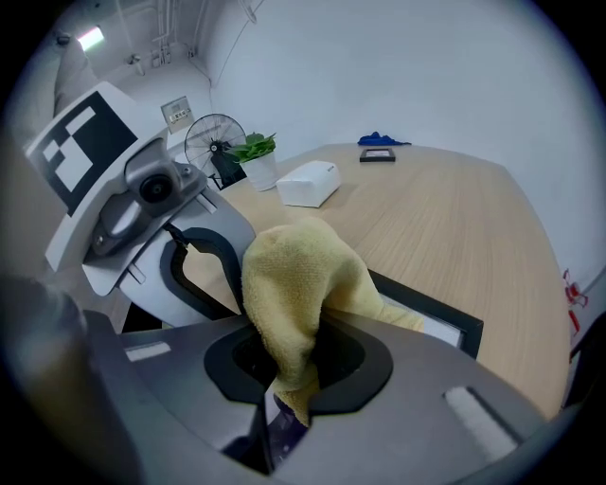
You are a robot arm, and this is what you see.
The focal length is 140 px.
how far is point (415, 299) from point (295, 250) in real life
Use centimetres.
10.6
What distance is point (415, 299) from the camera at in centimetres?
9.4
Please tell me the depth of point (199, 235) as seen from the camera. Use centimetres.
8.0
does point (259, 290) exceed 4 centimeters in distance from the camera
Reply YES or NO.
YES
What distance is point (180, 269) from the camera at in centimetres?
7.3
